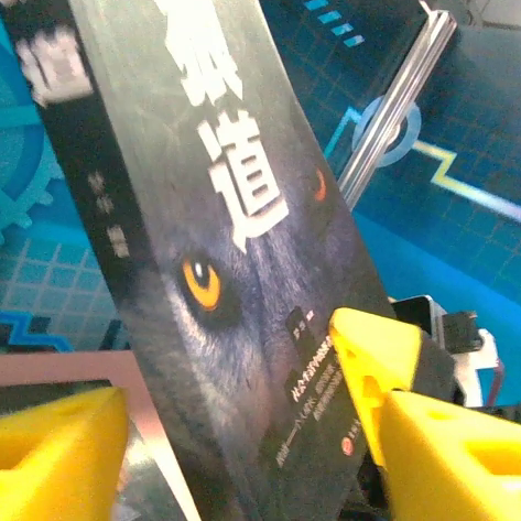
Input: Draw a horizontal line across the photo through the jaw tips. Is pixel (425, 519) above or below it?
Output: Pixel (425, 519) appears below the jaw tips in the photo.
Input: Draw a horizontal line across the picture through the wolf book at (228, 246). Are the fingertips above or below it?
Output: The fingertips appear below the wolf book at (228, 246) in the picture.
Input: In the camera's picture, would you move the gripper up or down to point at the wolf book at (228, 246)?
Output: In my own camera frame, to point at the wolf book at (228, 246) I have to go up.
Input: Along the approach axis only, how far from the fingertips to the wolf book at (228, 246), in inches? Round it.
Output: Looking down the gripper's axis, the fingertips are behind the wolf book at (228, 246) by 2 in.
